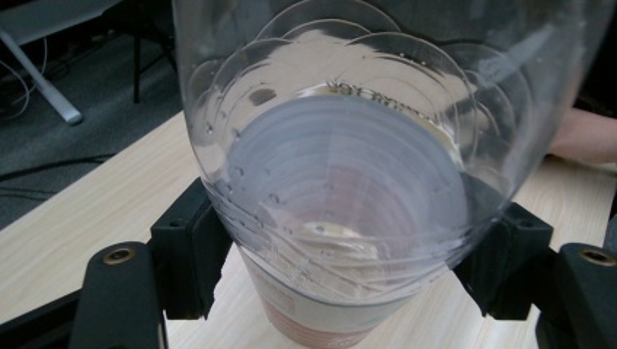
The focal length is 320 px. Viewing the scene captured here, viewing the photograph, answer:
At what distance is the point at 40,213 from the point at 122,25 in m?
1.105

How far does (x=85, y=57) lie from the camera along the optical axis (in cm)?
186.8

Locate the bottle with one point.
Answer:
(349, 181)

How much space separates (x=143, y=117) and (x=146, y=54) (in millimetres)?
488

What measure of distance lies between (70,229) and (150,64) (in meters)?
1.296

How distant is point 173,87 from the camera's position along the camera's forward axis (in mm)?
1633

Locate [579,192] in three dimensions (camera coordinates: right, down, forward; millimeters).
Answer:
(353, 23, 408)

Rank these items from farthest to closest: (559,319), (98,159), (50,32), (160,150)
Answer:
(50,32) → (98,159) → (160,150) → (559,319)

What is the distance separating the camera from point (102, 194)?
0.434 meters

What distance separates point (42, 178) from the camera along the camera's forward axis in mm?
1282

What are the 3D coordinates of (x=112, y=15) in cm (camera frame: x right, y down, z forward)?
(-78.0, -63.6, 124.7)

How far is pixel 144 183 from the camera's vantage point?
17.44 inches

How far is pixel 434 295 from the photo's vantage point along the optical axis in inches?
13.07

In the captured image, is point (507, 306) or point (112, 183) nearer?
point (507, 306)

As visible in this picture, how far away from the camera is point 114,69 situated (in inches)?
69.69

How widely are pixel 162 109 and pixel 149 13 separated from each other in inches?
18.85

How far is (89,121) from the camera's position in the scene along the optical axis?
1.491 m

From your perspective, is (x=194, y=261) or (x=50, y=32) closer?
(x=194, y=261)
